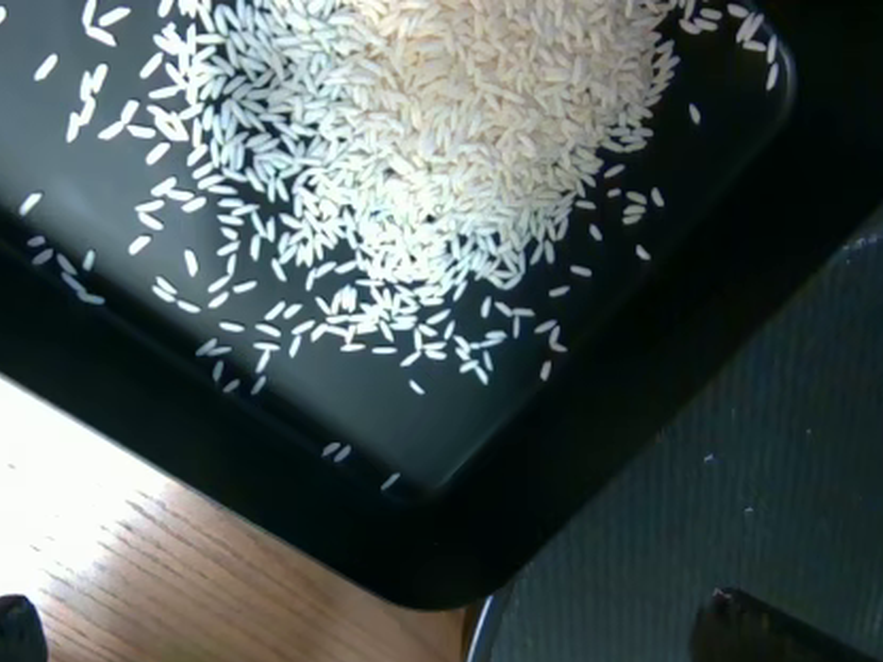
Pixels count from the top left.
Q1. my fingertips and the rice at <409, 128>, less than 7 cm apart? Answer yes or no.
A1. no

